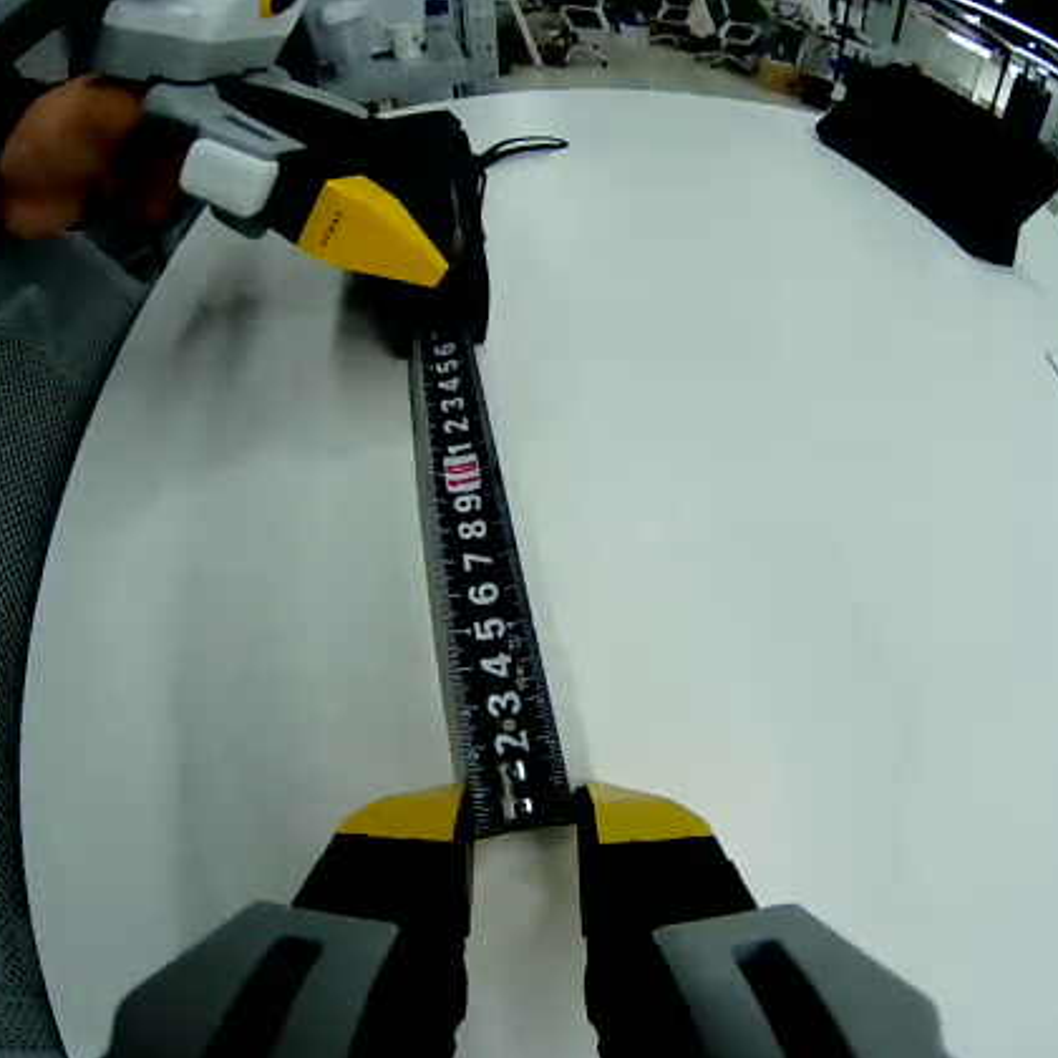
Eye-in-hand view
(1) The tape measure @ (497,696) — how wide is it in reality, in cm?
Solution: 2.3 cm
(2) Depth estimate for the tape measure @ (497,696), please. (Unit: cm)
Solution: 12.3 cm
